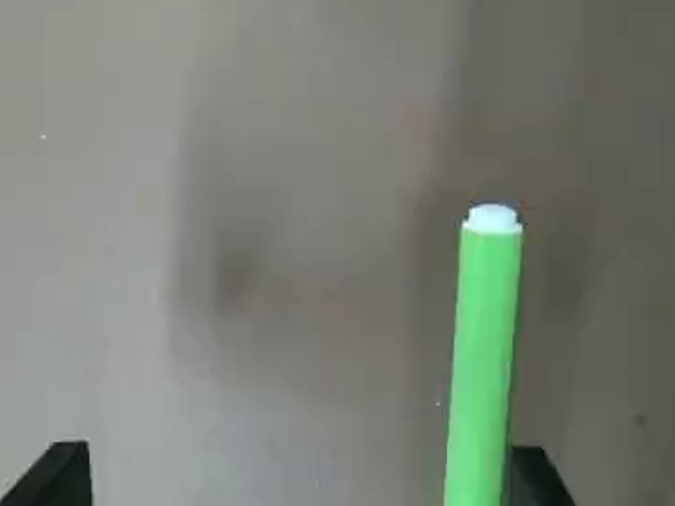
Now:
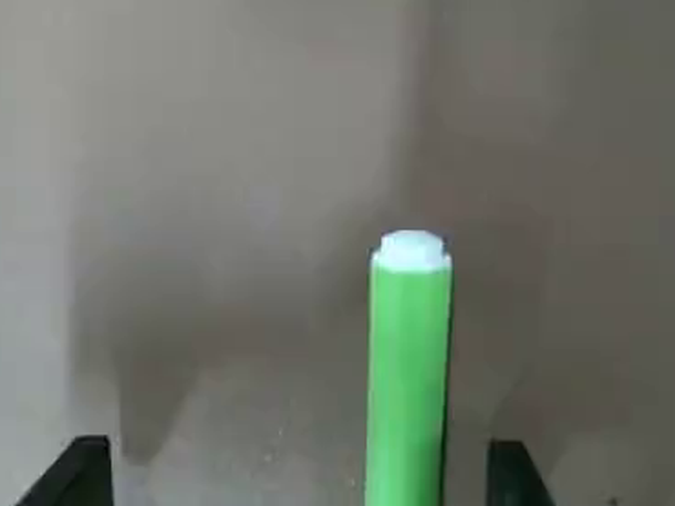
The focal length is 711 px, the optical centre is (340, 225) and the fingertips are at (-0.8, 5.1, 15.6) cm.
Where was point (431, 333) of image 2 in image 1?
[505, 289]
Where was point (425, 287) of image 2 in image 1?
[504, 247]
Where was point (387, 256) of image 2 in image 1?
[476, 223]
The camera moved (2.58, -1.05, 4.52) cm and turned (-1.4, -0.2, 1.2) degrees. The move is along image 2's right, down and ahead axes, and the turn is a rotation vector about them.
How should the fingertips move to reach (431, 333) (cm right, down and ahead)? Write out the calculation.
Same point in image 1: (505, 289)
Lens distortion: small
Corrected for the turn = (505, 289) rotated by (1.4, 0.2, -1.2) degrees = (508, 268)
Disparity in x = 508 − 431 = 77 px
Pixels from centre = 508 − 340 = 168 px
Depth = (focal length × move right − pixels from centre × move ahead) ÷ disparity = (711 × 2.58 − 168 × 4.52) ÷ 77 = (1834.38 − 759.36) ÷ 77 = 1075.02 ÷ 77 = 14.0 cm
Right of the camera = (x − centre x) × depth ÷ focal length = (431 − 340) × 14.0 ÷ 711 = 1.8 cm
Down from the camera = (y − centre y) × depth ÷ focal length = (333 − 225) × 14.0 ÷ 711 = 2.1 cm
Offset = (right, down, depth) − fingertips = (1.8, 2.1, 14.0) − (-0.8, 5.1, 15.6) = (2.6, -3.0, -1.6) cm
Between the fingers? no
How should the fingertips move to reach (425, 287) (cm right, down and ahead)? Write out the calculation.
Same point in image 1: (504, 247)
Lens distortion: small
Corrected for the turn = (504, 247) rotated by (1.4, 0.2, -1.2) degrees = (507, 226)
Disparity in x = 507 − 425 = 82 px
Pixels from centre = 507 − 340 = 167 px
Depth = (focal length × move right − pixels from centre × move ahead) ÷ disparity = (711 × 2.58 − 167 × 4.52) ÷ 82 = (1834.38 − 754.84) ÷ 82 = 1079.54 ÷ 82 = 13.2 cm
Right of the camera = (x − centre x) × depth ÷ focal length = (425 − 340) × 13.2 ÷ 711 = 1.6 cm
Down from the camera = (y − centre y) × depth ÷ focal length = (287 − 225) × 13.2 ÷ 711 = 1.2 cm
Offset = (right, down, depth) − fingertips = (1.6, 1.2, 13.2) − (-0.8, 5.1, 15.6) = (2.4, -3.9, -2.4) cm
Between the fingers? no
